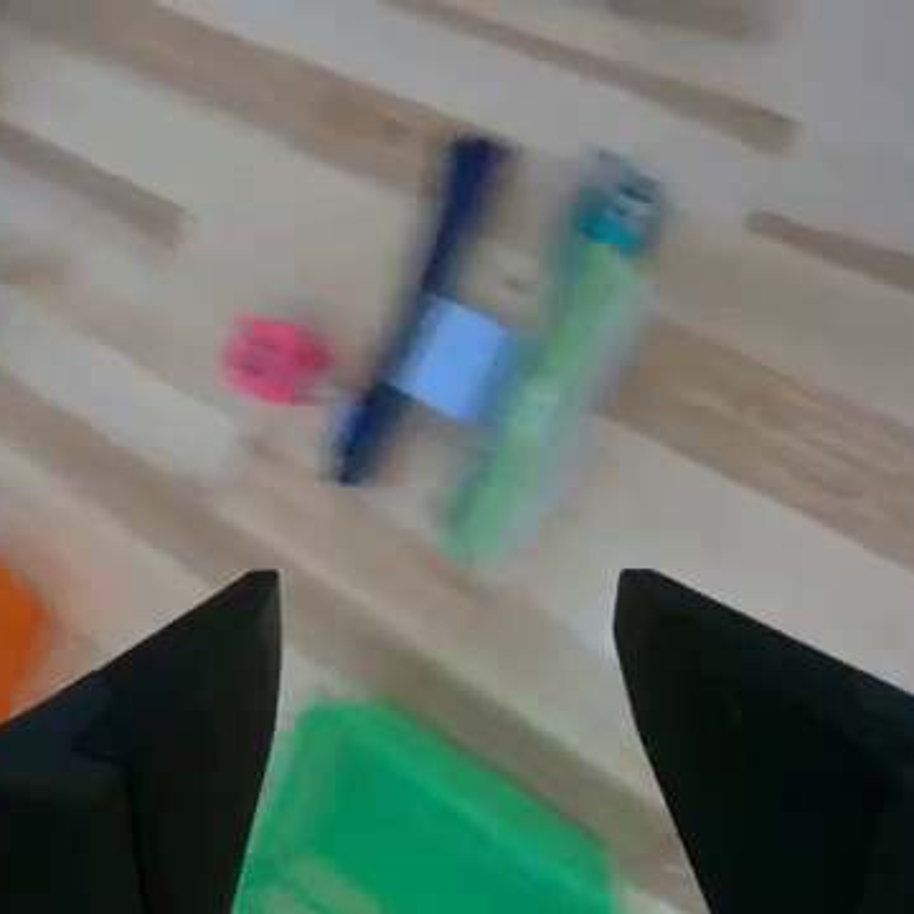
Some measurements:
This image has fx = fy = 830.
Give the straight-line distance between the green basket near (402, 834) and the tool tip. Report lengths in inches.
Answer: 12.7 inches.
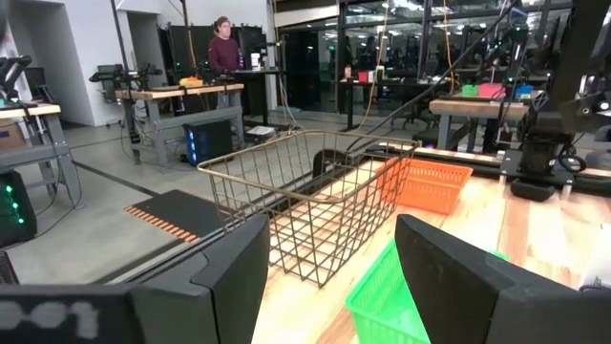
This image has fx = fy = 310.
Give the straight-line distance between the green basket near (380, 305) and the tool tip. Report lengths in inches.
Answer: 9.5 inches.
